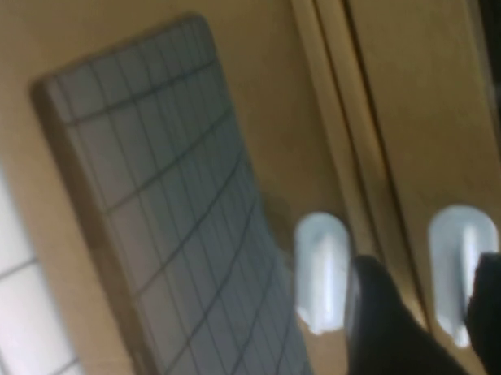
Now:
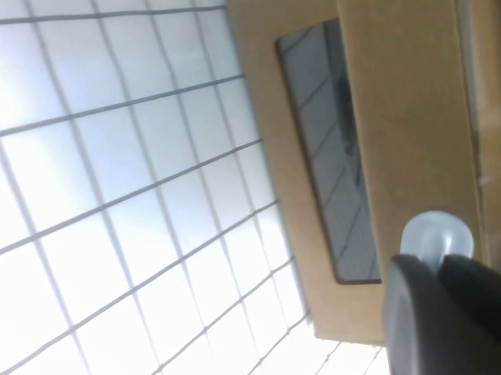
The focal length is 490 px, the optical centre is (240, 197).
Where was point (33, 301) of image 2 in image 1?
out of view
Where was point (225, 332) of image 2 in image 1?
out of view
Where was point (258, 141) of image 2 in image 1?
[36, 260]
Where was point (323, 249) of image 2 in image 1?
out of view
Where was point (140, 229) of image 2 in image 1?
out of view
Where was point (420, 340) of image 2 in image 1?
on the gripper
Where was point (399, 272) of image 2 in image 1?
on the gripper
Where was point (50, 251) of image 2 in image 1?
out of view
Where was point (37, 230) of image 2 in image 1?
out of view
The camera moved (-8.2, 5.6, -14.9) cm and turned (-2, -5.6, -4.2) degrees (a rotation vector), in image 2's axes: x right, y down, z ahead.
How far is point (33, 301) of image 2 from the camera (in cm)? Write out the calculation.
Same point in image 1: out of view, so can't triangulate
Estimated depth ≈ 22.8 cm
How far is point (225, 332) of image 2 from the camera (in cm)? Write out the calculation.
Same point in image 1: out of view, so can't triangulate
Estimated depth ≈ 32.6 cm
